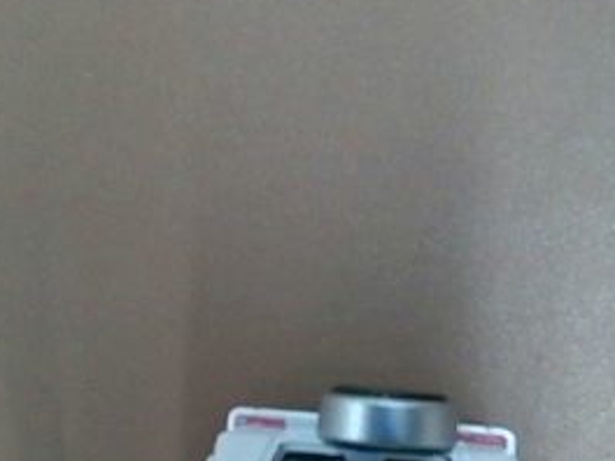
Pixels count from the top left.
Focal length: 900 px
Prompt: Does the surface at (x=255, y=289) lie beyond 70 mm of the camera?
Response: yes

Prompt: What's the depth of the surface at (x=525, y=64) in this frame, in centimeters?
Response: 17.0 cm

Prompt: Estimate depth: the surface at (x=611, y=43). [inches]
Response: 6.7 in

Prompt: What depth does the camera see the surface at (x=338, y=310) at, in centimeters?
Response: 16.8 cm

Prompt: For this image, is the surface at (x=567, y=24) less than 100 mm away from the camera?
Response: no

